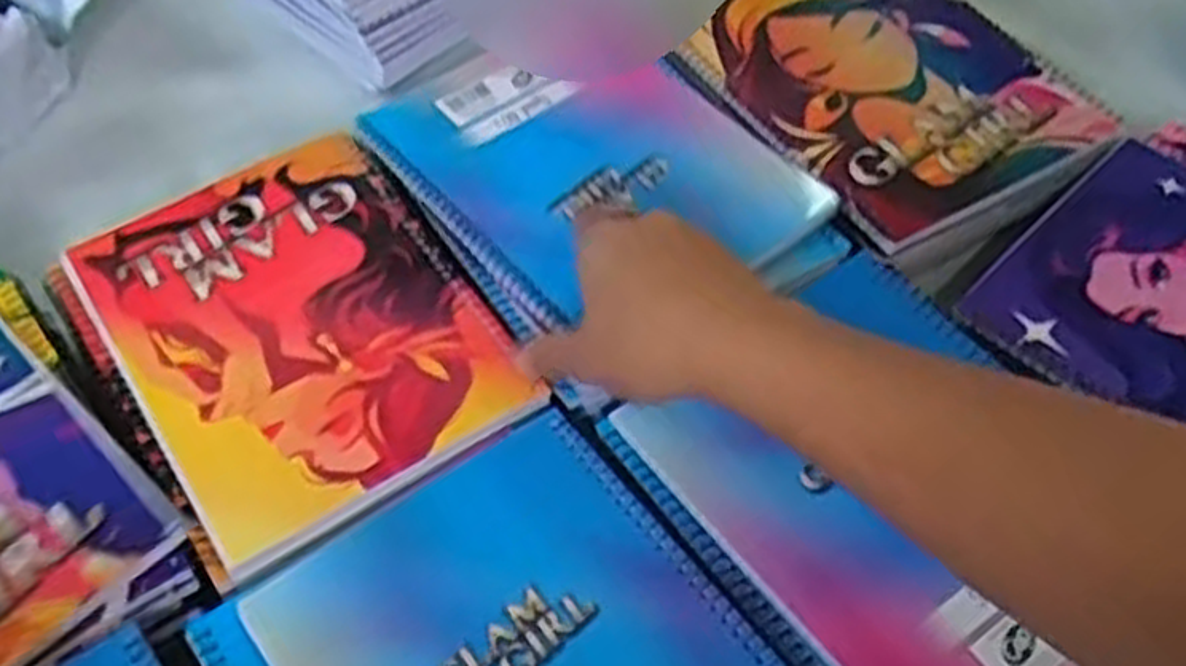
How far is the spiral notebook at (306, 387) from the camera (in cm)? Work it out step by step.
Opposite edges: (209, 184), (394, 494)
Real size ~ 16.1 cm
Size in pixels = sqrt((394 - 209)**2 + (494 - 184)**2) = 361 px
Focal length ~ 1140 px
Depth = focal length * real size / size in pixels = 1140 * 16.1 / 361 = 50.8 cm
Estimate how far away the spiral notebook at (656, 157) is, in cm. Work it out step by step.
Opposite edges: (359, 121), (838, 202)
Real size ~ 23.7 cm
Size in pixels = sqrt((838 - 359)**2 + (202 - 121)**2) = 486 px
Depth = focal length * real size / size in pixels = 1140 * 23.7 / 486 = 55.6 cm
